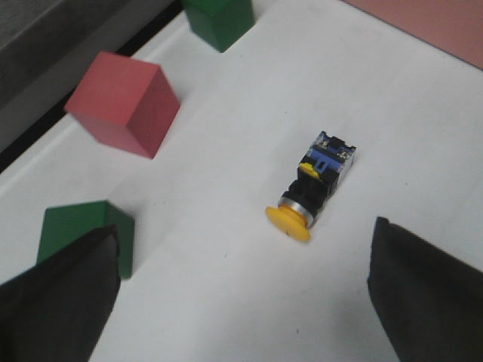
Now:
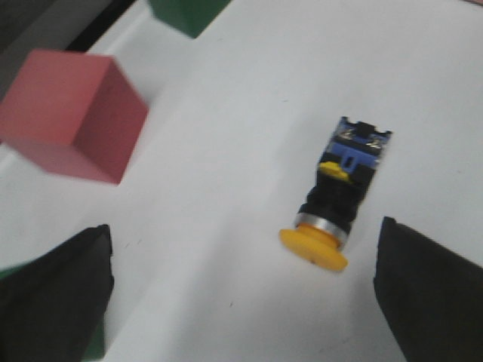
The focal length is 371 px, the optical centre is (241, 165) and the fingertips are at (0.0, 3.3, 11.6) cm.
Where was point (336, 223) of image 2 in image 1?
[305, 207]
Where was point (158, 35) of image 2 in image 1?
[193, 46]
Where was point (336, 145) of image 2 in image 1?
[314, 151]
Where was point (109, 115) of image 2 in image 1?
[152, 107]
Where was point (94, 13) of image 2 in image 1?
[145, 24]
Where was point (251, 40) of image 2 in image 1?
[266, 59]
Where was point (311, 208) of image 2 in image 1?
[290, 195]
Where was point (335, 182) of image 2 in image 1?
[310, 178]
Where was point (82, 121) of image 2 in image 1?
[134, 111]
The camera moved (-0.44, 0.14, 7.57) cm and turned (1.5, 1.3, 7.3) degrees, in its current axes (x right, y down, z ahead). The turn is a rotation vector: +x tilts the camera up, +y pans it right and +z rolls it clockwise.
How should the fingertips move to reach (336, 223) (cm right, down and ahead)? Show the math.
In image 1: (305, 207)
Lens distortion: small
Without the rotation = (305, 207) rotated by (-1.5, -1.3, -7.3) degrees = (302, 209)
Parallax in x = 302 - 336 = -34 px
Pixels from centre = 302 - 241 = 61 px
Depth = (focal length · move right - pixels from centre · move ahead) / parallax = (371 · (-0.44) - 61 · 7.57) / (-34) = (-163.24 - 461.77) / (-34) = -625.01 / (-34) = 18.4 cm
Right of the camera = (x - centre x) · depth / focal length = (336 - 241) · 18.4 / 371 = 4.7 cm
Down from the camera = (y - centre y) · depth / focal length = (223 - 165) · 18.4 / 371 = 2.9 cm
From the fingertips = (right, down, depth) - fingertips = (4.7, 2.9, 18.4) - (0.0, 3.3, 11.6) = (4.7, -0.4, 6.8) cm
Would the fingertips close on that exact spot? no
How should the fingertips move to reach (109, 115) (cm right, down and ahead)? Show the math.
In image 1: (152, 107)
Lens distortion: small
Without the rotation = (152, 107) rotated by (-1.5, -1.3, -7.3) degrees = (137, 129)
Parallax in x = 137 - 109 = 28 px
Pixels from centre = 137 - 241 = -104 px
Depth = (focal length · move right - pixels from centre · move ahead) / parallax = (371 · (-0.44) - (-104) · 7.57) / 28 = (-163.24 - (-787.28)) / 28 = 624.04 / 28 = 22.3 cm
Right of the camera = (x - centre x) · depth / focal length = (109 - 241) · 22.3 / 371 = -7.9 cm
Down from the camera = (y - centre y) · depth / focal length = (115 - 165) · 22.3 / 371 = -3.0 cm
From the fingertips = (right, down, depth) - fingertips = (-7.9, -3.0, 22.3) - (0.0, 3.3, 11.6) = (-7.9, -6.3, 10.7) cm
Would the fingertips close on that exact spot? no
